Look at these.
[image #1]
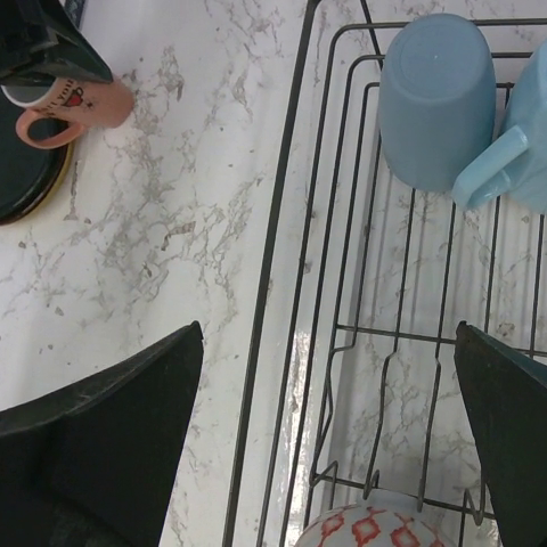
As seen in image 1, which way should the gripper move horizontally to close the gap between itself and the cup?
Right
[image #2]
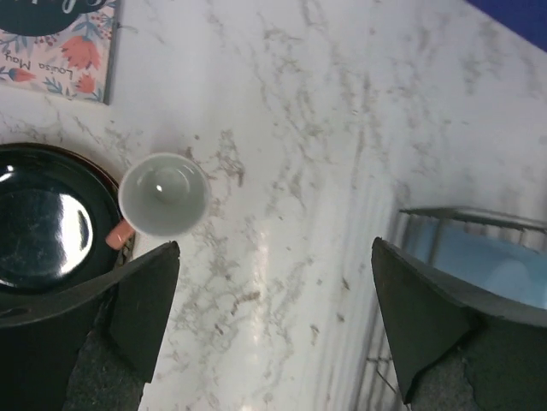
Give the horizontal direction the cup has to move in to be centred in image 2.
Right
